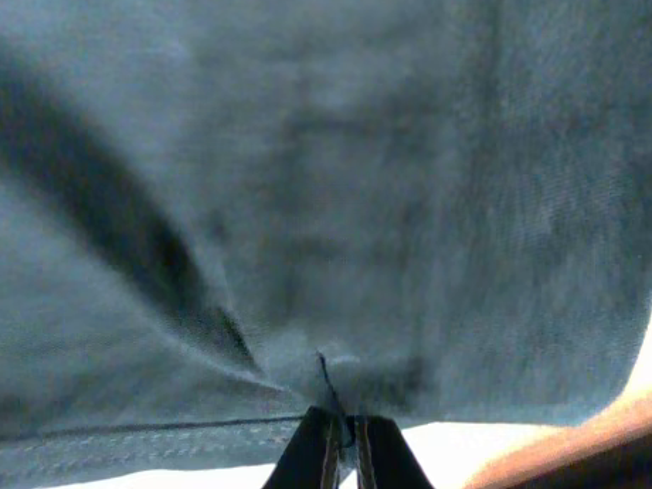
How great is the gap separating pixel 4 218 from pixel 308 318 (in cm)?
7.2

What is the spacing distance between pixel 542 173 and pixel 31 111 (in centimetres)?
10.9

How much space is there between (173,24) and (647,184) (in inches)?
3.97

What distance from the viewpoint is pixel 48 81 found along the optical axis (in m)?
0.096

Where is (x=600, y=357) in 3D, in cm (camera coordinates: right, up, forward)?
(6.9, -2.9, 11.1)

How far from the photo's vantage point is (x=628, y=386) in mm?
122

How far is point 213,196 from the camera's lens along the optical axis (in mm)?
106

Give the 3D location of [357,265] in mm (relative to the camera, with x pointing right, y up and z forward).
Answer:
(8, -5, 111)

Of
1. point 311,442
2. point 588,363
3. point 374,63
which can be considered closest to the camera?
point 311,442

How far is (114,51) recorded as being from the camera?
0.093 m

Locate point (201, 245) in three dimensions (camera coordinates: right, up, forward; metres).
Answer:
(-0.029, 0.000, 0.110)

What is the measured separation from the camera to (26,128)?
10.0 centimetres

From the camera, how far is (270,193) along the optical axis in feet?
0.343

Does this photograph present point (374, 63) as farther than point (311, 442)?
Yes

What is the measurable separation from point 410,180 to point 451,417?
2.70 inches

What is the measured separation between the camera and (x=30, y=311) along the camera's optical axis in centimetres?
11.7

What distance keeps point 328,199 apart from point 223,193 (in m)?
0.024

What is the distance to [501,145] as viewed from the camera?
0.097m

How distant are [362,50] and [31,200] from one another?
3.12 inches

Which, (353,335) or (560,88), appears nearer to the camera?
(560,88)

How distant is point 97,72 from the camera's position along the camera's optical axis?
0.313ft

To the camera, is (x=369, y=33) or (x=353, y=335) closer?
(x=369, y=33)

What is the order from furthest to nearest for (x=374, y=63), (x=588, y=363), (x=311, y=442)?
(x=588, y=363) → (x=374, y=63) → (x=311, y=442)
